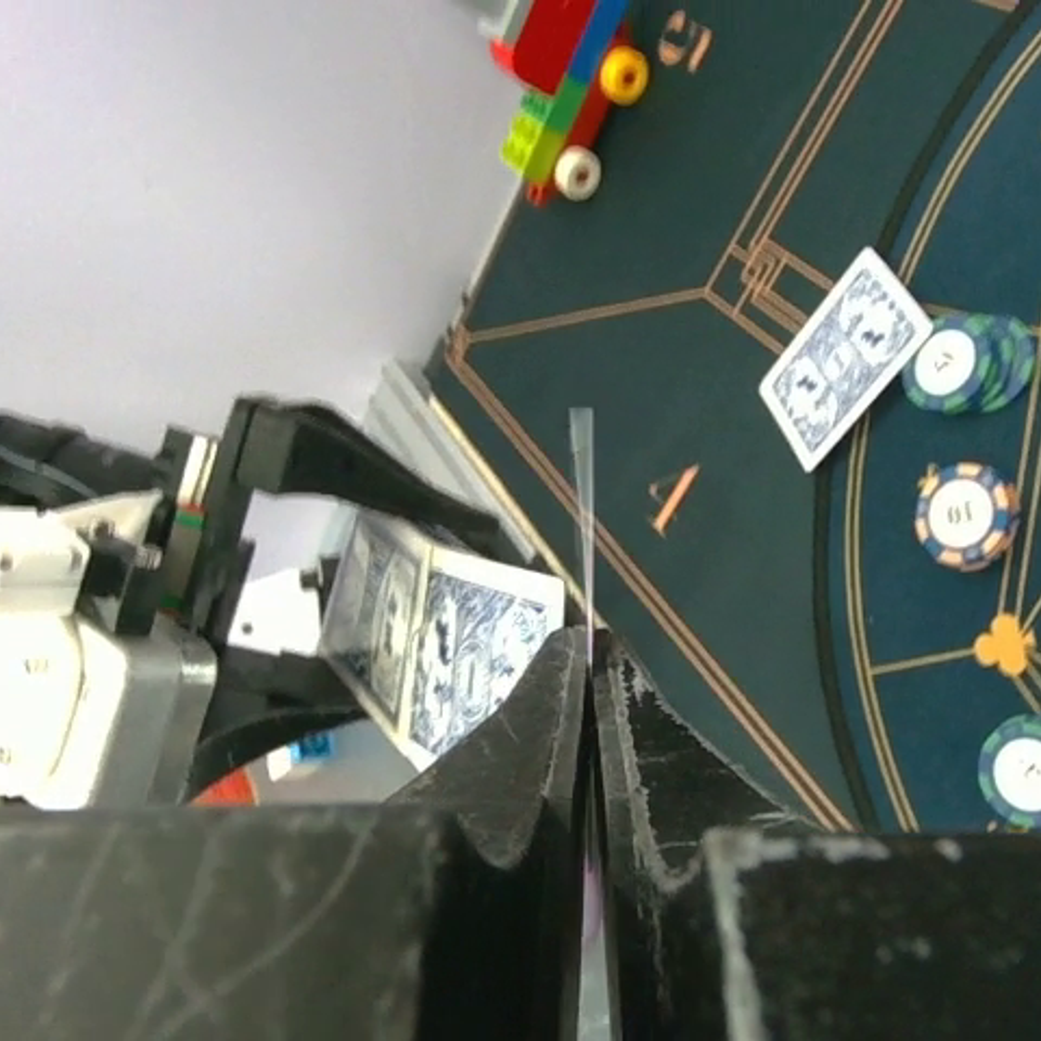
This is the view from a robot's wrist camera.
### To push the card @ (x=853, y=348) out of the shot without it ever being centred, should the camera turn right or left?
left

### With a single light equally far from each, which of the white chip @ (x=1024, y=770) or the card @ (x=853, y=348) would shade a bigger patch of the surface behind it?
the card

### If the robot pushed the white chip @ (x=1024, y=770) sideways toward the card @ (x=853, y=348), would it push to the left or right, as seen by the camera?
left

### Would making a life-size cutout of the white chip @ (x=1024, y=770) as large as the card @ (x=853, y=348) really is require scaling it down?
no

